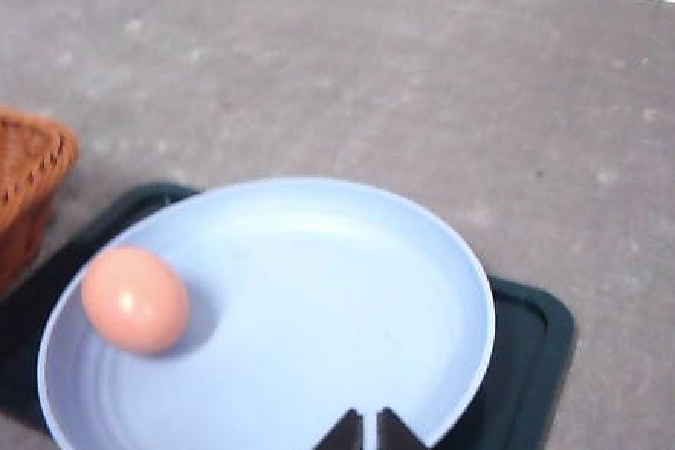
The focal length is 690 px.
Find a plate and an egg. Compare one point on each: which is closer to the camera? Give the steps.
Plate: pixel (339, 296), depth ≈ 34.5 cm
Egg: pixel (135, 296), depth ≈ 29.9 cm
Depths: 29.9 < 34.5
Closer to the camera: egg
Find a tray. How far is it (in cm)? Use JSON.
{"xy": [492, 449], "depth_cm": 28.7}
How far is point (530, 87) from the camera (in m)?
0.507
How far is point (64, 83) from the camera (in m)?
0.524
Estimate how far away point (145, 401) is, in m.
0.302
